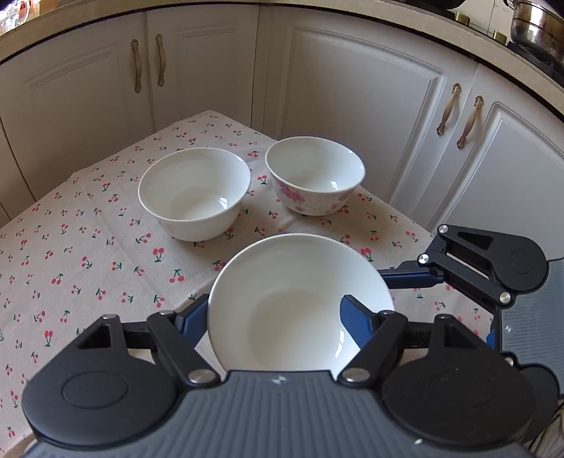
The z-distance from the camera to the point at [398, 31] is 421 mm.
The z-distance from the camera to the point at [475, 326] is 214 mm.
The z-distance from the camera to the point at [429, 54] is 411 mm.
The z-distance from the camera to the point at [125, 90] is 481 mm.
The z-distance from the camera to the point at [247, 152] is 363 mm.
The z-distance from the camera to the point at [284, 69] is 691 mm.
